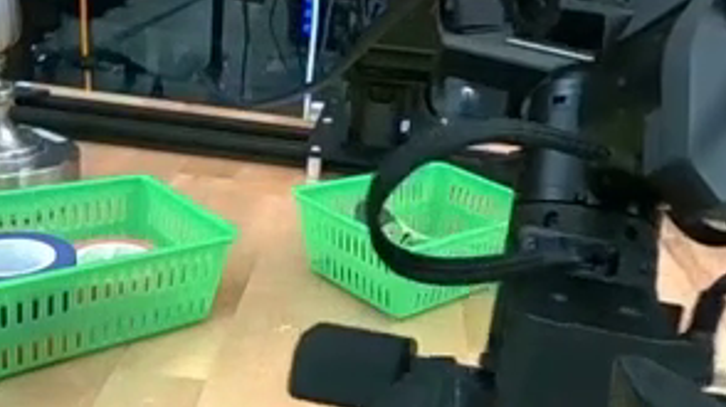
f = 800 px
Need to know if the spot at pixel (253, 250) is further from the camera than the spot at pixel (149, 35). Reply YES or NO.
NO
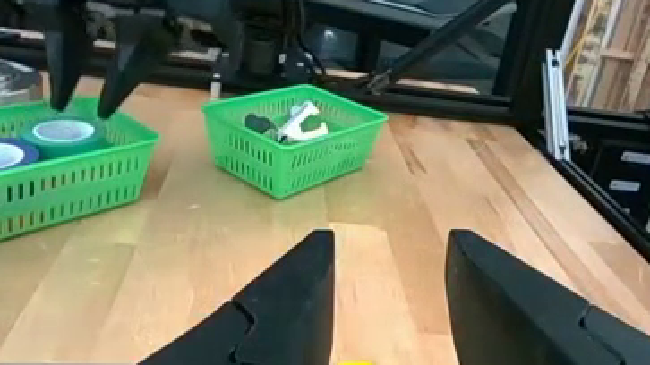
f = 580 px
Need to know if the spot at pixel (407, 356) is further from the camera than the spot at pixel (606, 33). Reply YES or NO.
NO
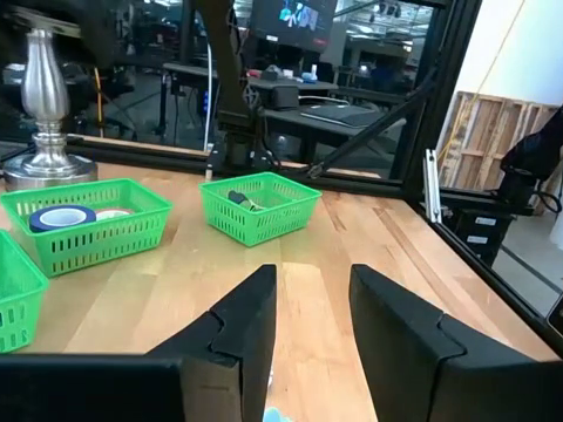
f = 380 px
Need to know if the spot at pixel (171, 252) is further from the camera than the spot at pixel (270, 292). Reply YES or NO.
YES
